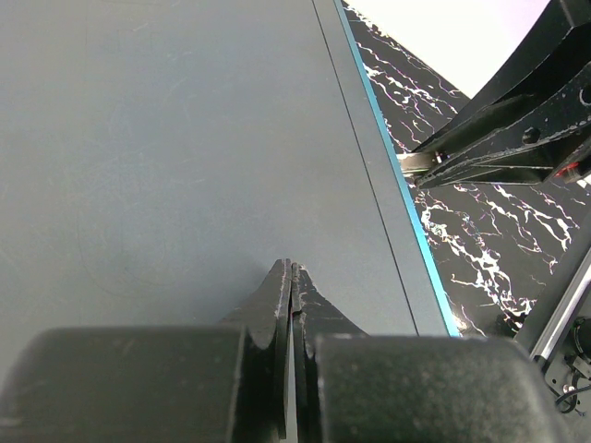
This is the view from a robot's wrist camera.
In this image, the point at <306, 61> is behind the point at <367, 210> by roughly 4 cm.
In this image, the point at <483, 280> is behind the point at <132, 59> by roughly 33 cm.
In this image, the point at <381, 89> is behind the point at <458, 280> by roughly 10 cm.
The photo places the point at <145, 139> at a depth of 20 cm.
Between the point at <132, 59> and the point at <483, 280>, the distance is 54 cm.
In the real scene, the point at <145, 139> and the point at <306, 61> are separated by 11 cm, point to point.
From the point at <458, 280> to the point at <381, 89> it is 35 cm.
